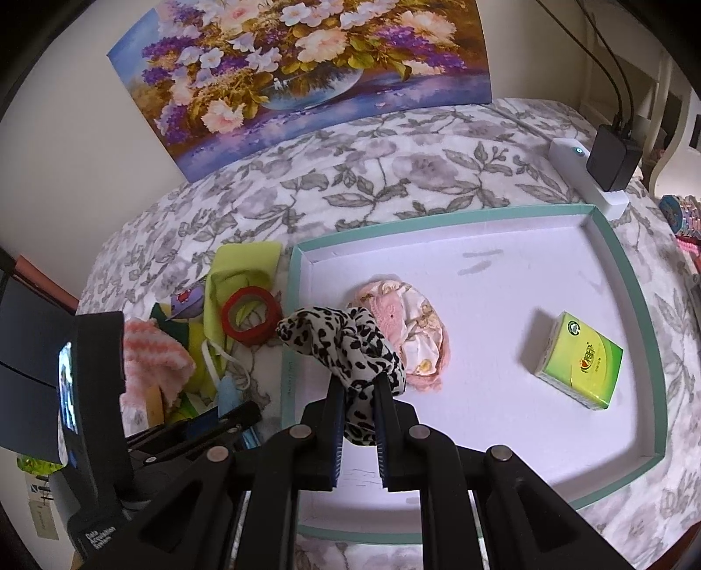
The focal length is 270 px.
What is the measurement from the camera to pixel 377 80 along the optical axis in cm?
29.9

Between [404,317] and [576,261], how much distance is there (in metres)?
0.174

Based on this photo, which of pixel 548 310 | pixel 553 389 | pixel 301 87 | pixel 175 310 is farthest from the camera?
pixel 301 87

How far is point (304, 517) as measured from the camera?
16.1cm

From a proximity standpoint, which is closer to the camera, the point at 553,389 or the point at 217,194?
the point at 553,389

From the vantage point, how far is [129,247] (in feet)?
1.461

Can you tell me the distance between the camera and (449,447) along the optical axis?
0.225ft

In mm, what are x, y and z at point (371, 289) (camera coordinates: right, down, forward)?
(12, -14, 201)

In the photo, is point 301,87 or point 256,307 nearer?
point 256,307

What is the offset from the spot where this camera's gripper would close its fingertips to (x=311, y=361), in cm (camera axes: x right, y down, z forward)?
(-3.7, 0.6, 8.4)

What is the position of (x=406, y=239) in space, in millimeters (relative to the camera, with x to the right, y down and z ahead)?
(45, -61, 227)

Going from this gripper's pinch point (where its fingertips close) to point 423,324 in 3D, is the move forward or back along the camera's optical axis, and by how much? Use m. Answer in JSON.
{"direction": "forward", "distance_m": 0.047}

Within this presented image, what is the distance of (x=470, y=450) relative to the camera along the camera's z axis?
0.072 m

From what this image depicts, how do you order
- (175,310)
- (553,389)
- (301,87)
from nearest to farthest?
(553,389) → (175,310) → (301,87)

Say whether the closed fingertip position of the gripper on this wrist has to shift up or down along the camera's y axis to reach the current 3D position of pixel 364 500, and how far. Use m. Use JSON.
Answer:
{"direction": "down", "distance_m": 0.101}

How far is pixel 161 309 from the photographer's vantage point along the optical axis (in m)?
0.244

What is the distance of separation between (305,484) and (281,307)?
19.4 centimetres

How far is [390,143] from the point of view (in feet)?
0.984

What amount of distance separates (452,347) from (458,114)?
0.353 metres

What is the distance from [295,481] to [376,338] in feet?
0.248

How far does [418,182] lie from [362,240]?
0.106 meters

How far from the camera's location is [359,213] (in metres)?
0.267

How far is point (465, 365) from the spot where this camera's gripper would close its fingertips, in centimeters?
9.3

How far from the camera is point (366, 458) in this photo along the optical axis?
172mm

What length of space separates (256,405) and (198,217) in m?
0.336

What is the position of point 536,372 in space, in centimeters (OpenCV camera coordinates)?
(12.8, 4.5, 15.5)

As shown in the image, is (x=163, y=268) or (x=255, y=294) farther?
(x=163, y=268)
